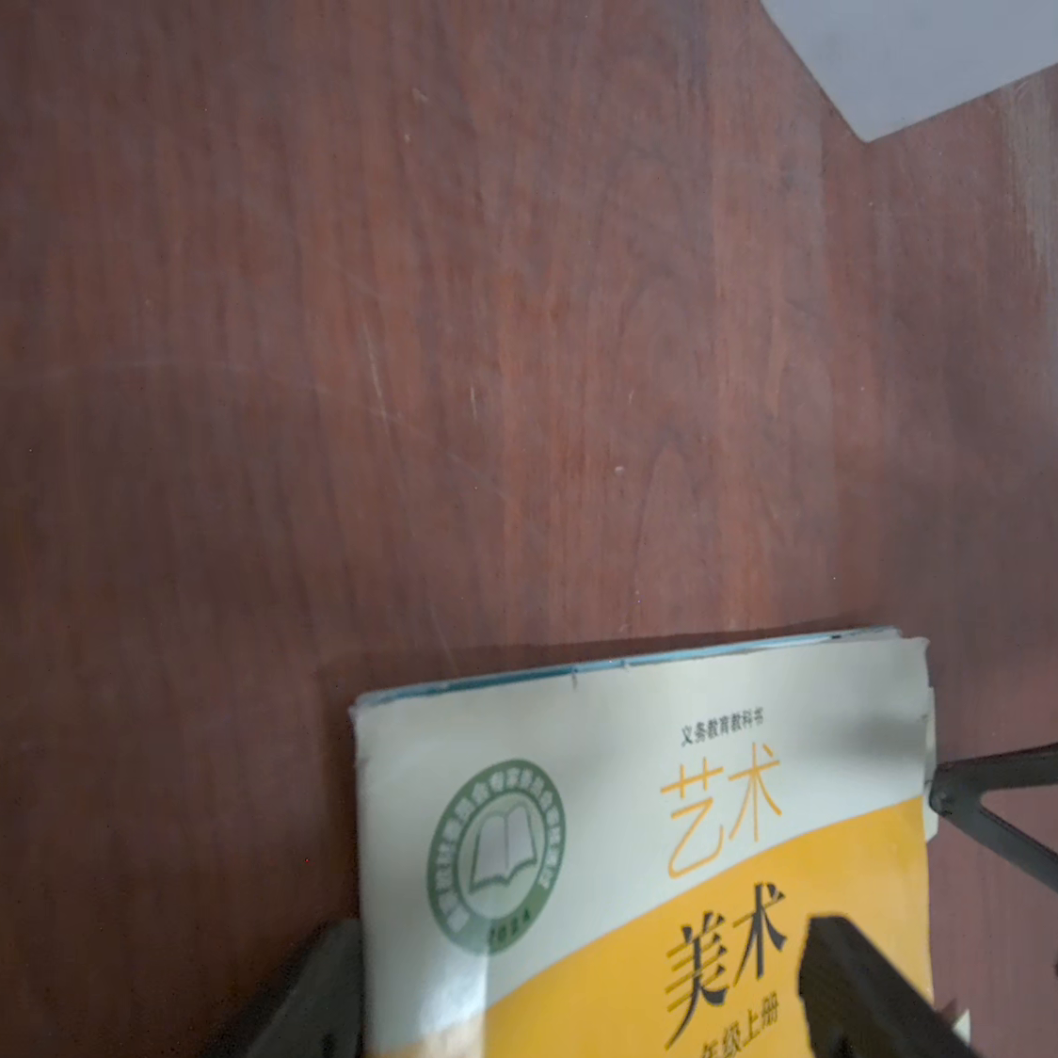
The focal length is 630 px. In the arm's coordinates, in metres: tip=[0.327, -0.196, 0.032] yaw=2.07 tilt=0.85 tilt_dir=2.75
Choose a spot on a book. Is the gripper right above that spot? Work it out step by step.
Book: at (617, 821)
Spot straight below the gripper: (510, 877)
Error right in the picture ≈ 0.025 m
Error up in the picture ≈ 0.004 m
Picture right, in the arm's axes = (cos(yaw), sin(yaw)) = (cos(2.07), sin(2.07)) = (-0.479, 0.878)
Picture up, in the arm's axes = (-sin(yaw), cos(yaw)) = (-0.878, -0.479)
Move = error right × picture right + error up × picture up = 0.025 × (-0.479, 0.878) + 0.004 × (-0.878, -0.479) = (-0.015, 0.020) m
Target = tip + move = (0.327, -0.196) + (-0.015, 0.020) = (0.312, -0.176) m
Distance to move = √((-0.015)² + 0.020²) = 0.025 m
Lined up (within 0.02 m)? 0.025 ≥ 0.02, so no
